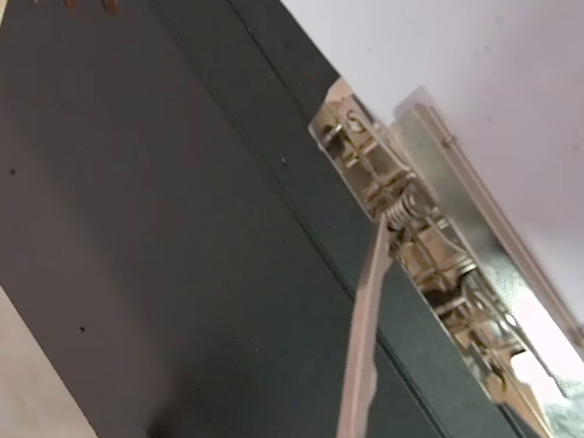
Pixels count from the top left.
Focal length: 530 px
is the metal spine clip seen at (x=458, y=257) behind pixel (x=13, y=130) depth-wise no
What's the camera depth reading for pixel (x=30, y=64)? 208 mm
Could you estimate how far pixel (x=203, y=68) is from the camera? 149 mm
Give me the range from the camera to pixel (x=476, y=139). 107 mm
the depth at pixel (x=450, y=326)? 130 mm
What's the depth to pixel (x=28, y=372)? 354 mm
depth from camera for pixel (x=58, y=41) 190 mm
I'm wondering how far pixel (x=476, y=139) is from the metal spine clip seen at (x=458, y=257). 27 mm
